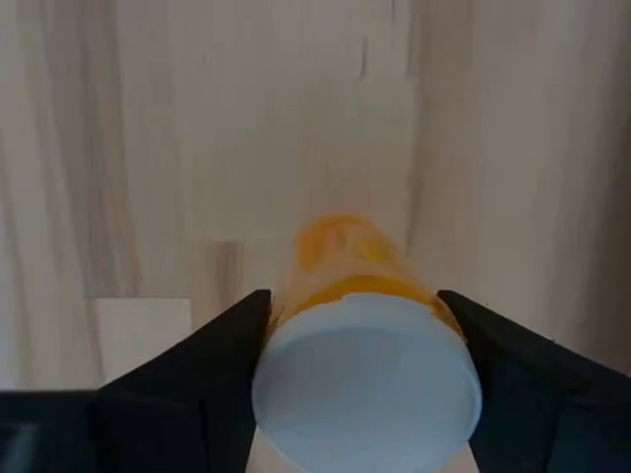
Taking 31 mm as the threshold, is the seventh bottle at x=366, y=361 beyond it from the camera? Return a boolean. True
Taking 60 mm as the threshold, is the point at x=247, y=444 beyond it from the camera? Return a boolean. True
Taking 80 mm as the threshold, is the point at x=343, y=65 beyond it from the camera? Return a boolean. True
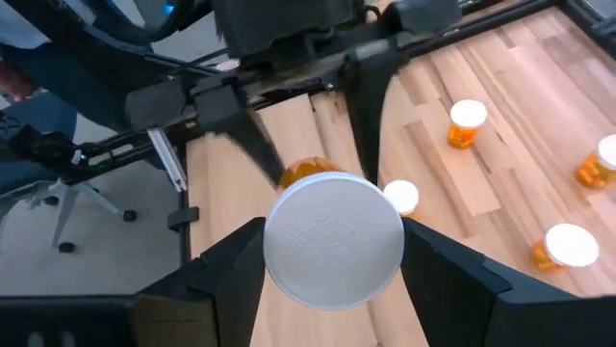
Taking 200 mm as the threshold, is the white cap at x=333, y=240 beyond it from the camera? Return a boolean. False
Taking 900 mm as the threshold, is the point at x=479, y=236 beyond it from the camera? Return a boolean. False
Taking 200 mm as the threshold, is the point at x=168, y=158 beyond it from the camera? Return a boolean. True
